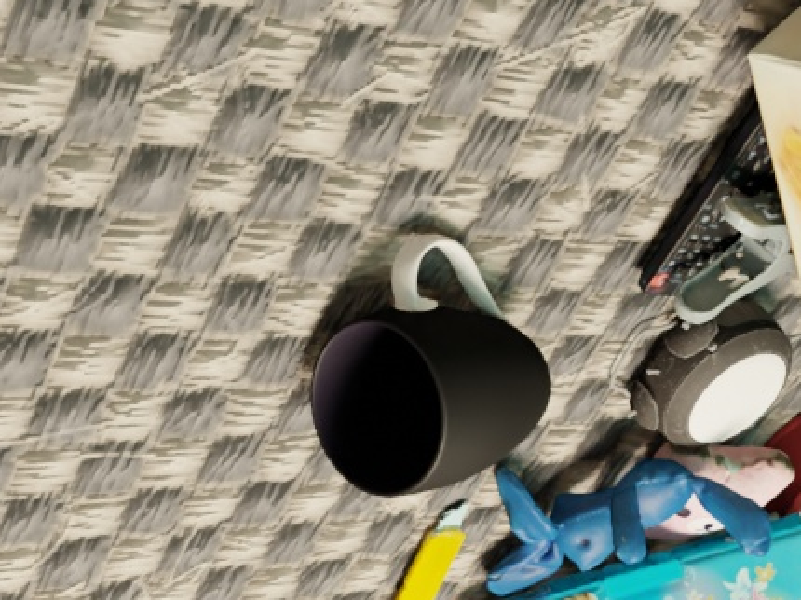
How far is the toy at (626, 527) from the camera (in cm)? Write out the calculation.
Opposite edges: (510, 529), (767, 514)
True size ≈ 14.8 cm
Apparent size = sqrt((767 - 510)^2 + (529 - 514)^2) = 257 px
Focal length ≈ 1710 px
Distance from the camera = focal length * true size / apparent size = 1710 * 14.8 / 257 = 98.5 cm
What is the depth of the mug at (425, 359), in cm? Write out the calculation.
Opposite edges: (333, 467), (520, 328)
True size ≈ 11.0 cm
Apparent size = sqrt((520 - 333)^2 + (467 - 328)^2) = 233 px
Distance from the camera = focal length * true size / apparent size = 1710 * 11.0 / 233 = 80.7 cm
